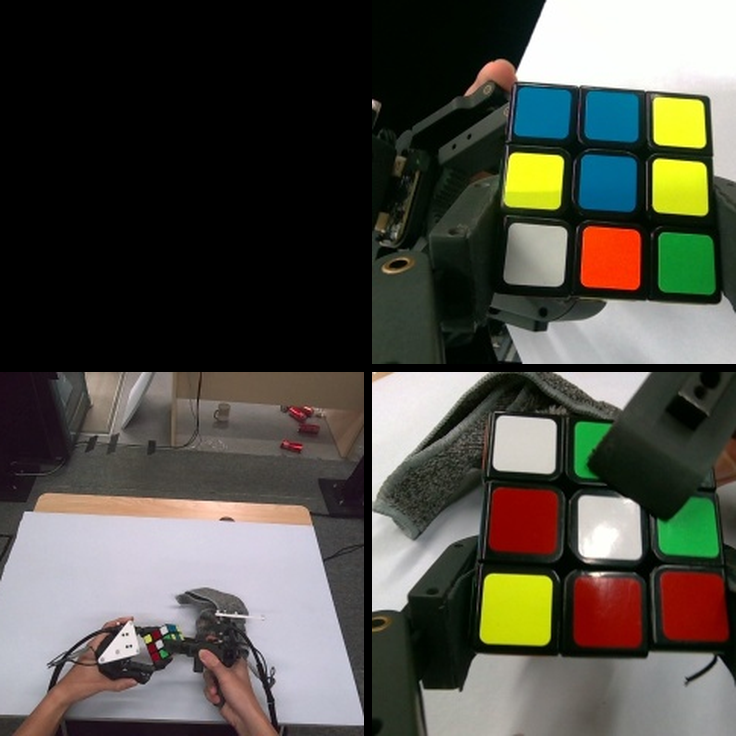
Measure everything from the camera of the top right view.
Can I get the width of the cube @ (611, 191)? Answer in inches.

2.1

What's the distance from my viewpoint to the cube @ (611, 191)? Answer in inches.

3.4

